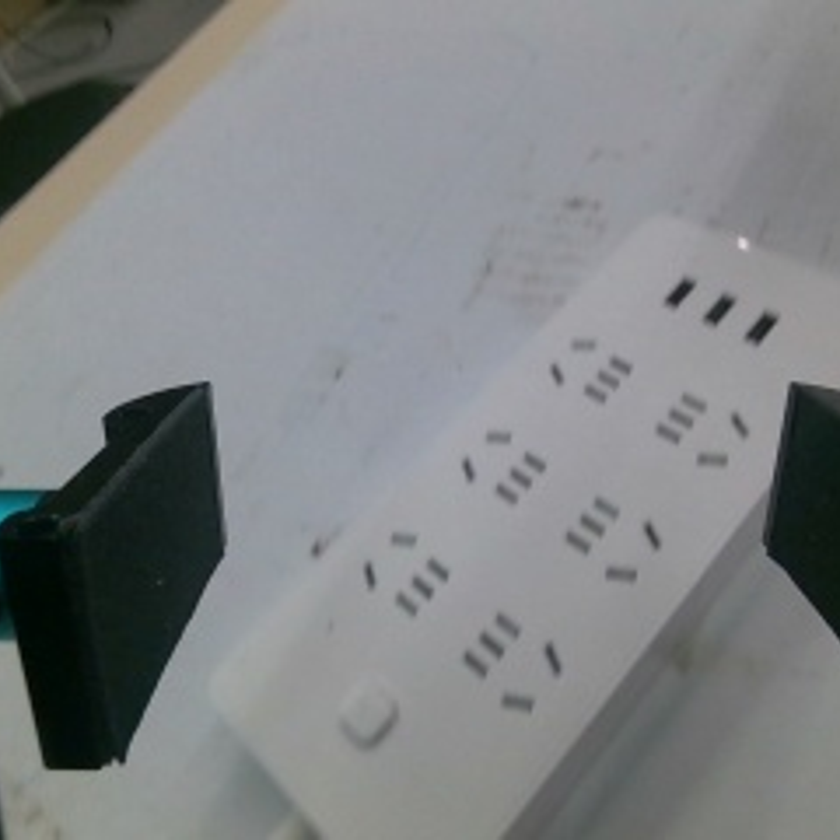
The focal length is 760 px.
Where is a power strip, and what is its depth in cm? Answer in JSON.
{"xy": [428, 687], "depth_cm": 19.1}
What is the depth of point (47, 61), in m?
2.24
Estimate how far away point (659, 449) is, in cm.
21.5
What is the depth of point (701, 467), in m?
0.21
